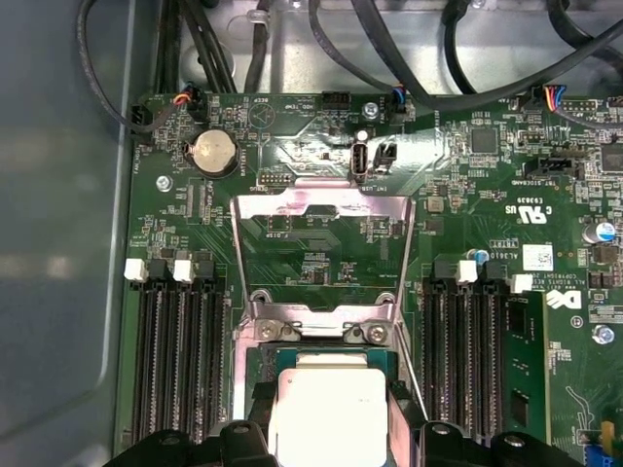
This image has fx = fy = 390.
Say whether the cpu at (327, 409) sits closer to the lens than the open motherboard socket at (260, 358) does.
Answer:
yes
Work out whether the spot at (18, 216) or the spot at (175, 282) is the more distant one.
Answer:
the spot at (175, 282)
I want to know how far the spot at (82, 365) is from the camera. Answer in cm.
Answer:
15.0 centimetres
Does the spot at (81, 174) lie beyond 20 centimetres of the camera?
Answer:
no
Using depth, how far is the cpu at (327, 409) from the open motherboard socket at (260, 358)? Answer in cm.
Answer:
3.8 centimetres
For this image, is the spot at (503, 116) less than 10 centimetres away from the camera?
Answer:
no
Estimate the distance that separates the spot at (503, 116) and the spot at (82, 365). Answer in cm.
Answer:
20.9 centimetres
